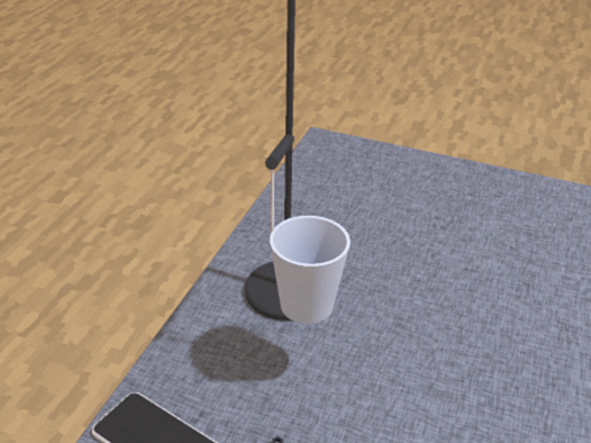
Measured from the camera, the cup at pixel 308,281 is 75.9cm away.
The nearer to the camera, of the surface at 145,423 and the surface at 265,213, is the surface at 145,423.
The straight-line distance between the surface at 67,168 and the cup at pixel 308,281 is 211.8cm.
The surface at 334,296 is at a depth of 79.9cm.
The surface at 67,168 has a depth from the camera of 269.3cm.
Between the surface at 338,394 and the surface at 452,163, the one closer to the camera is the surface at 338,394.
From the look of it, the surface at 299,249 is 82.3cm from the camera.
